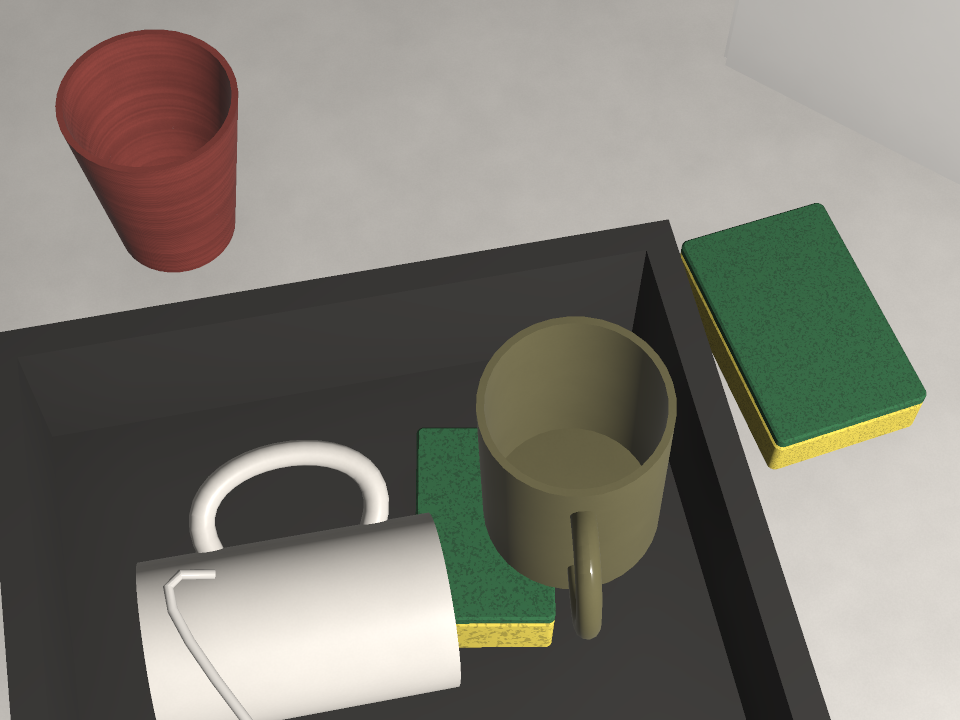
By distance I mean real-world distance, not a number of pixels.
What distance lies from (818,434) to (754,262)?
0.092m

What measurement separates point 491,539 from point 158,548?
15.1cm

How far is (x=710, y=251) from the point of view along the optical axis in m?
0.794

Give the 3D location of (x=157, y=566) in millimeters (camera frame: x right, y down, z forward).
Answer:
(-121, 78, 635)

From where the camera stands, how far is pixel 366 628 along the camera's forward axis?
62.2 cm

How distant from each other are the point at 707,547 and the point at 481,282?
150mm

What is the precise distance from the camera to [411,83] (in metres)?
0.879

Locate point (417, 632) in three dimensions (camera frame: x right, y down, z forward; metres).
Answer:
(-0.023, 0.101, 0.625)

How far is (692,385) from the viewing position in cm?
70.5

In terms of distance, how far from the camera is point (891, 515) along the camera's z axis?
75.9cm

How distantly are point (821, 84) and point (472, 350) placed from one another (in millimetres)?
234

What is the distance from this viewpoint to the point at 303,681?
2.044 ft

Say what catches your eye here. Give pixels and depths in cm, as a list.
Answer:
- mug [301, 605]: 62.1 cm
- sponge [800, 336]: 77.1 cm

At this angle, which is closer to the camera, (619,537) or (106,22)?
(619,537)

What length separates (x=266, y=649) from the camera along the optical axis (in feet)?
2.024

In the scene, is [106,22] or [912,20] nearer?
[912,20]

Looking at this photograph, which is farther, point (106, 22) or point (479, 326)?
point (106, 22)

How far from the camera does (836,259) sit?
0.793 meters
